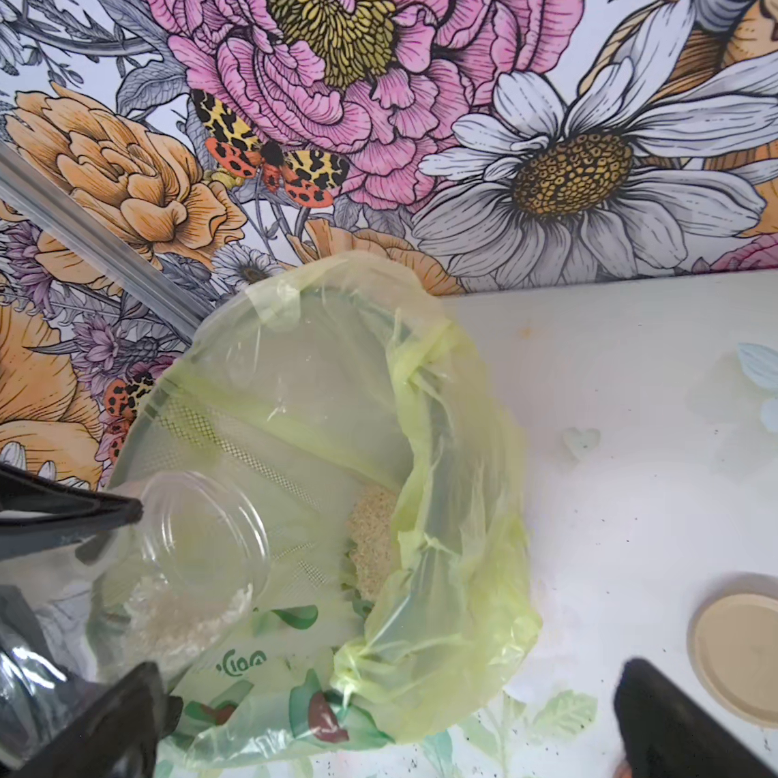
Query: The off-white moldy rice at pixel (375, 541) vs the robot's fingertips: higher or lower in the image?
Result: higher
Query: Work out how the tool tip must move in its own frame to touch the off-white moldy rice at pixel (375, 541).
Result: 1.7 cm left, 20.4 cm down, 27.8 cm forward
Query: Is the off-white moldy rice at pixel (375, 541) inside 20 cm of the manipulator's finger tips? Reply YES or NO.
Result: NO
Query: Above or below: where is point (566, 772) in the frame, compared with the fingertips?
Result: below
